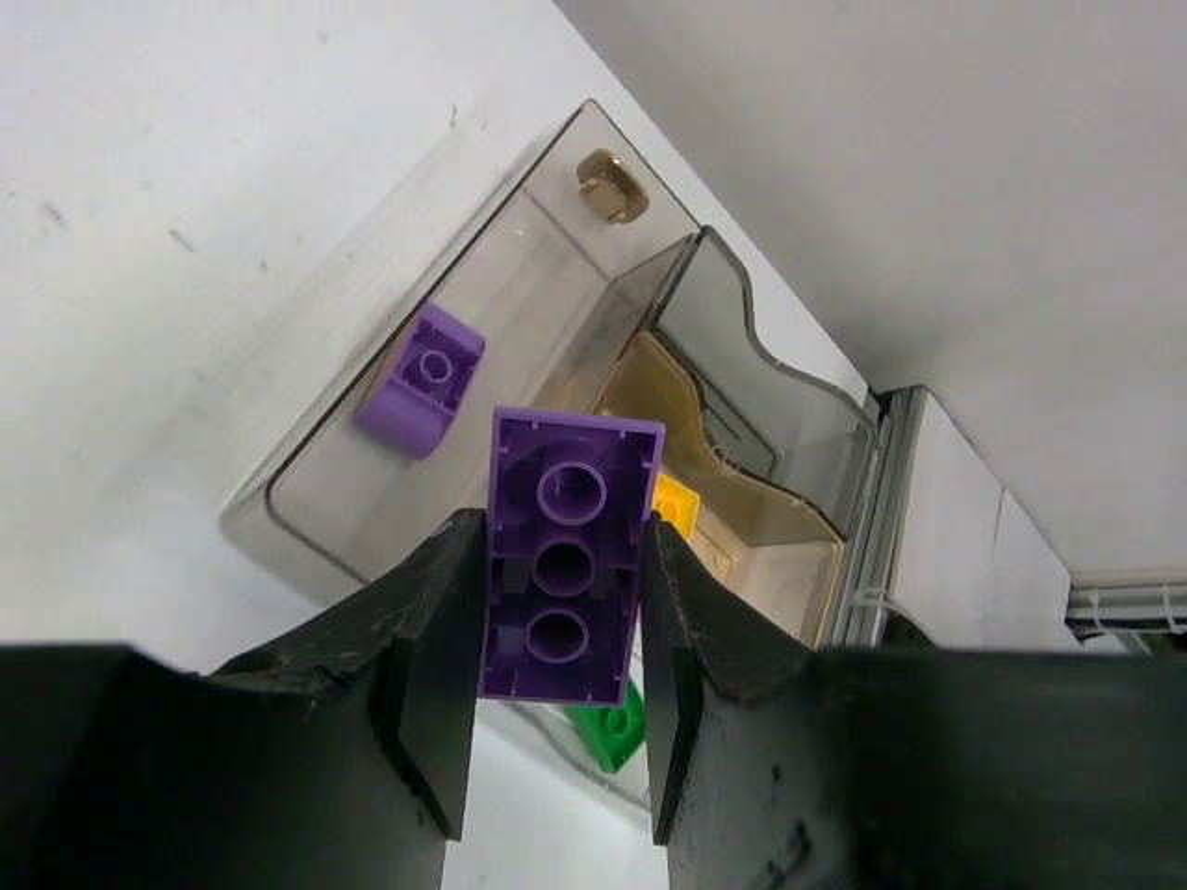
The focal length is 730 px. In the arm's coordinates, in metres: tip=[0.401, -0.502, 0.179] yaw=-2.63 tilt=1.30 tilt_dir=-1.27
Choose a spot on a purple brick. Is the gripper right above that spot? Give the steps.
Purple brick: at (566, 501)
Spot straight below the gripper: (563, 533)
Offset right in the image ≈ -0.007 m
Offset up in the image ≈ 0.003 m
Image right, in the arm's axes = (cos(yaw), sin(yaw)) = (cos(-2.63), sin(-2.63)) = (-0.872, -0.490)
Image up, in the arm's axes = (-sin(yaw), cos(yaw)) = (0.490, -0.872)
Move = offset right × image right + offset up × image up = -0.007 × (-0.872, -0.490) + 0.003 × (0.490, -0.872) = (0.008, 0.001) m
Goal = tip + move = (0.401, -0.502) + (0.008, 0.001) = (0.409, -0.501) m
Distance to move = √(0.008² + 0.001²) = 0.008 m
Lined up (within 0.02 m)? 0.008 < 0.02, so yes
